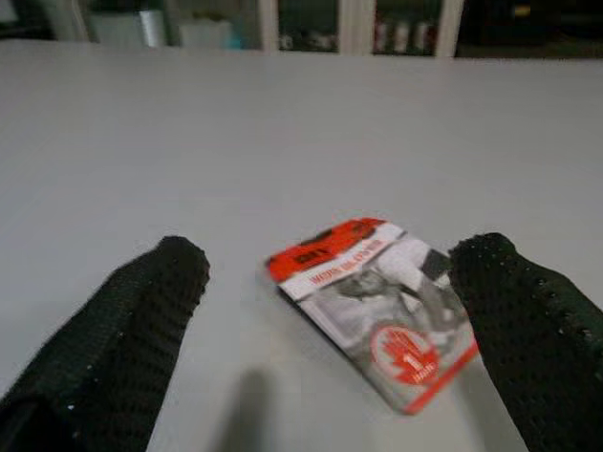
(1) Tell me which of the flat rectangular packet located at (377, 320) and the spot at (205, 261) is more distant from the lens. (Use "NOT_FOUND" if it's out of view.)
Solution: the flat rectangular packet located at (377, 320)
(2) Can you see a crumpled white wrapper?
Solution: no
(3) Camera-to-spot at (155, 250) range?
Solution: 89 mm
